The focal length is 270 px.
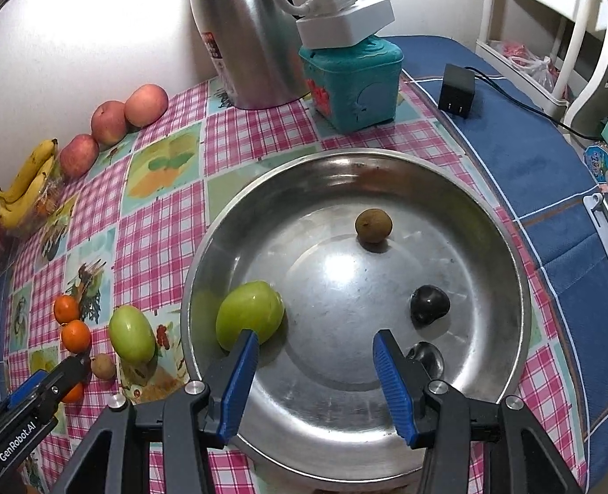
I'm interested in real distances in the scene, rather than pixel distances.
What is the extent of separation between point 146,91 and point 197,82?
0.321 ft

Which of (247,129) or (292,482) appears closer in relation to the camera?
(292,482)

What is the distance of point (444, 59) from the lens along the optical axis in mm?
308

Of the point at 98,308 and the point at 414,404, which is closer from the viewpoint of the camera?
the point at 414,404

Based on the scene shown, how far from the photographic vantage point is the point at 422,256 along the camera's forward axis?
186mm

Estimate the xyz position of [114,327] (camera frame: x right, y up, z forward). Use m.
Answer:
(-0.150, -0.060, 0.169)

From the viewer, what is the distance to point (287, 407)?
0.516 feet

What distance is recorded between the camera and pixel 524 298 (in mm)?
127

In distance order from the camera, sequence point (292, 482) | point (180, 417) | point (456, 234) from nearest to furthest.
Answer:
point (180, 417), point (292, 482), point (456, 234)

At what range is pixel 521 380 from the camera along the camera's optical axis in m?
0.129

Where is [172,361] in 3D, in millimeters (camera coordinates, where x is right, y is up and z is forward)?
(-107, -90, 186)

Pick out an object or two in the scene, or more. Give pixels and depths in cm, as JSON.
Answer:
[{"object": "dark plum", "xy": [429, 304], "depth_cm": 15.1}, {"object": "green fruit", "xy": [250, 315], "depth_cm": 15.7}, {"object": "teal box", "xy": [353, 84], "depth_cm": 19.6}, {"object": "steel bowl", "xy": [510, 272], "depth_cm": 14.0}, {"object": "black adapter", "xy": [457, 95], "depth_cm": 22.3}, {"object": "brown fruit", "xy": [373, 226], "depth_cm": 18.1}]

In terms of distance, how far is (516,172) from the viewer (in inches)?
7.97

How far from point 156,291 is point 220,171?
0.131 m

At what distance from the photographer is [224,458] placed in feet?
0.478

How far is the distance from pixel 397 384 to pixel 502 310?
120mm

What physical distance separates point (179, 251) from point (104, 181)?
0.728ft

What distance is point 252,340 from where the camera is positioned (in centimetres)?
10.2
